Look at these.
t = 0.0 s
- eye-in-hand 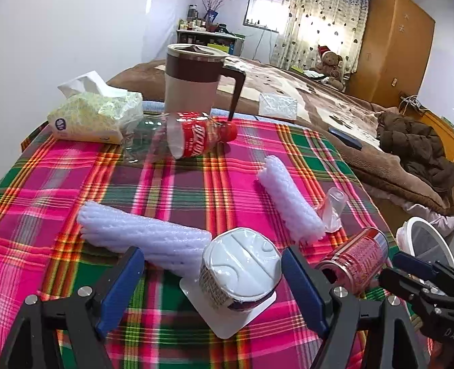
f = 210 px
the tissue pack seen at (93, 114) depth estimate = 9 inches
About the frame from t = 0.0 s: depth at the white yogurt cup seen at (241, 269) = 4 inches
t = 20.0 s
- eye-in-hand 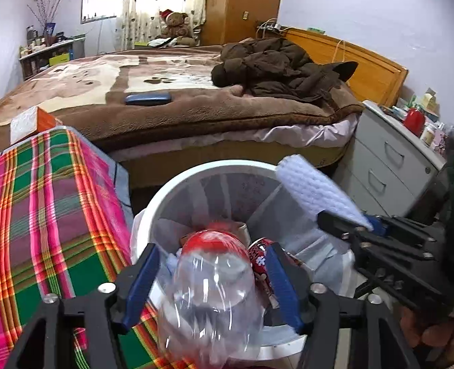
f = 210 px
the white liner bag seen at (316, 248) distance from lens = 10 inches
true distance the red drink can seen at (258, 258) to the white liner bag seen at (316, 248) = 3 inches
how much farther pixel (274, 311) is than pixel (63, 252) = 5 inches
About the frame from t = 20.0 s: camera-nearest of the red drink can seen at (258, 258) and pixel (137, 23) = the red drink can seen at (258, 258)
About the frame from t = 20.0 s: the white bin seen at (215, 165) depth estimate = 11 inches
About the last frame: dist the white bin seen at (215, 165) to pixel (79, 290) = 8 inches
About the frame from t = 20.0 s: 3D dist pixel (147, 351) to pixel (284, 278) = 5 inches
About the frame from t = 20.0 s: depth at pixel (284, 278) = 3 inches
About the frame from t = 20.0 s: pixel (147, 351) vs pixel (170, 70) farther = pixel (170, 70)
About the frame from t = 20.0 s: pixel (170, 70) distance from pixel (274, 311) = 41 inches
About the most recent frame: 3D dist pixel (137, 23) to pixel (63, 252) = 101 inches
